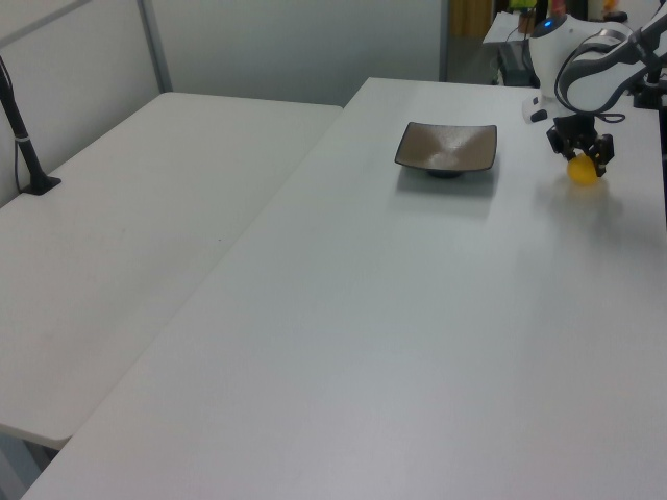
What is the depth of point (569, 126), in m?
1.245
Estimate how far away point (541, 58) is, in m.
1.155
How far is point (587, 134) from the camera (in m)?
1.261
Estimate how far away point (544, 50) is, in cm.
114.0
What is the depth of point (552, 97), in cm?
120.7
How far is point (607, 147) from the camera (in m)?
1.254
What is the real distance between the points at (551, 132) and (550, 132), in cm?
0.2
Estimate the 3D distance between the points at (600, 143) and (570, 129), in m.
0.064
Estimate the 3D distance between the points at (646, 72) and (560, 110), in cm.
22.3
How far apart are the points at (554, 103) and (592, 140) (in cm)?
12.2
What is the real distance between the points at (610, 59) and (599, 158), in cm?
31.0
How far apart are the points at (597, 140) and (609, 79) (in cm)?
24.2
